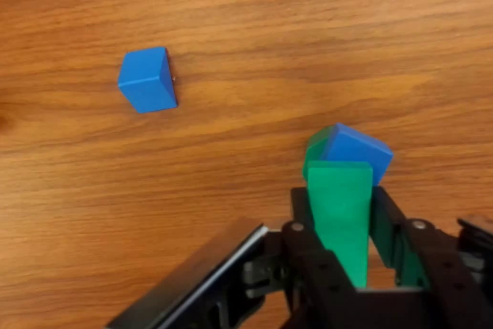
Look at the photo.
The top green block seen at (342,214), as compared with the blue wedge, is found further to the right in the image.
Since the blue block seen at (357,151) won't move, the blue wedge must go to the right in the image to meet it.
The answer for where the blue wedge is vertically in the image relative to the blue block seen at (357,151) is up.
